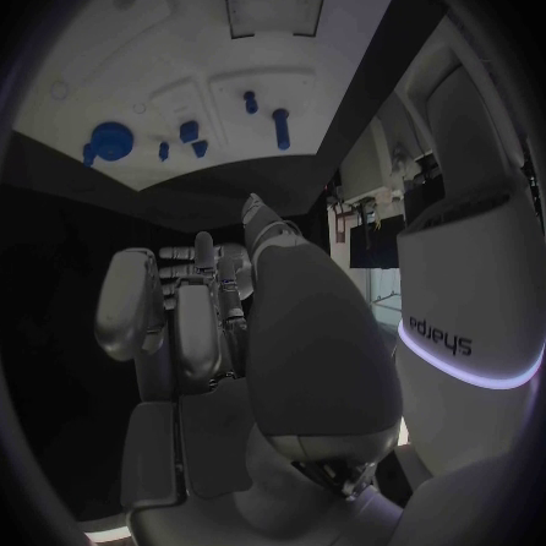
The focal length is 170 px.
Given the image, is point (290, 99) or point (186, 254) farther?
point (186, 254)

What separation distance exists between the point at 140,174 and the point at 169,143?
0.335 ft

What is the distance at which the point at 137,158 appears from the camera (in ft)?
0.605

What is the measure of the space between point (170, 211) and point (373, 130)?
1.365m

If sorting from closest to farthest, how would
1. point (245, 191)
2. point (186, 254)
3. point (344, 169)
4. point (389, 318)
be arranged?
point (186, 254)
point (245, 191)
point (344, 169)
point (389, 318)

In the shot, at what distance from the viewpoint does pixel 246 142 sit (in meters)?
0.232

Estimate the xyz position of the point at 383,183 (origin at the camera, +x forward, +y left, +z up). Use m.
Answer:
(0.963, -0.791, 0.513)

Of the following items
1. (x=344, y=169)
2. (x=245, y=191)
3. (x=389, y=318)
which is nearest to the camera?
(x=245, y=191)

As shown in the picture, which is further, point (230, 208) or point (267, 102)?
point (230, 208)

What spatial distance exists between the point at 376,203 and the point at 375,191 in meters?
0.129

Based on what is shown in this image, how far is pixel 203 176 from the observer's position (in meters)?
0.308

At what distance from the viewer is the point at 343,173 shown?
4.095 ft

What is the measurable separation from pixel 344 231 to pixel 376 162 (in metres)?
1.976

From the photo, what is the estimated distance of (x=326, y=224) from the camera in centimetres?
172.5

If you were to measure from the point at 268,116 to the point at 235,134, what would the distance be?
0.179 feet

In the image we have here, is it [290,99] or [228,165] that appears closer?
[290,99]

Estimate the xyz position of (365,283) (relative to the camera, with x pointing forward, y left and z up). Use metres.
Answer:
(3.395, -2.087, -0.176)

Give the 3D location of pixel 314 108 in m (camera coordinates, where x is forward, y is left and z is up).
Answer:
(0.179, -0.058, 0.179)

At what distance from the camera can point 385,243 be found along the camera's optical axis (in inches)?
45.44

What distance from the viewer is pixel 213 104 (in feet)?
0.483

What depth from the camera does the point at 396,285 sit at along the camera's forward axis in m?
2.602

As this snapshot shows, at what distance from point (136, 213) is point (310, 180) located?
49.8 centimetres

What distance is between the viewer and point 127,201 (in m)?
0.289
